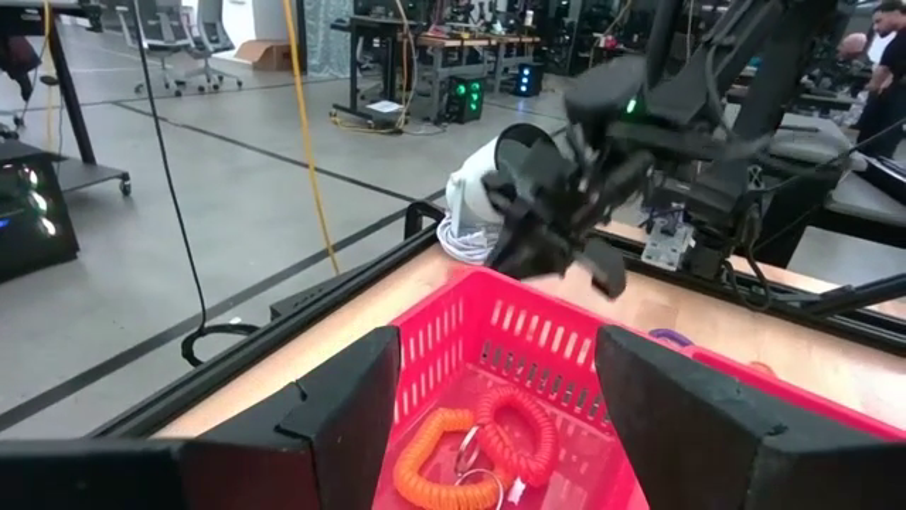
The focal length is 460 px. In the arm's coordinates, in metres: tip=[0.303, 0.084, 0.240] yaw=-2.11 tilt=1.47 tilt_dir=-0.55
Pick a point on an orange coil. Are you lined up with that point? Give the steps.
Orange coil: pixel (467, 446)
Where the gripper would land if lowered straight down: below the image
Offset right in the image ≈ 0.006 m
Offset up in the image ≈ 0.051 m
Image right, in the arm's axes = (cos(yaw), sin(yaw)) = (cos(-2.11), sin(-2.11)) = (-0.513, -0.858)
Image up, in the arm's axes = (-sin(yaw), cos(yaw)) = (0.858, -0.513)
Move = offset right · image right + offset up · image up = 0.006 · (-0.513, -0.858) + 0.051 · (0.858, -0.513) = (0.041, -0.031) m
Goal = tip + move = (0.303, 0.084) + (0.041, -0.031) = (0.344, 0.053) m
Distance to move = √(0.041² + (-0.031)²) = 0.051 m
Lined up (within 0.02 m)? 0.051 ≥ 0.02, so no
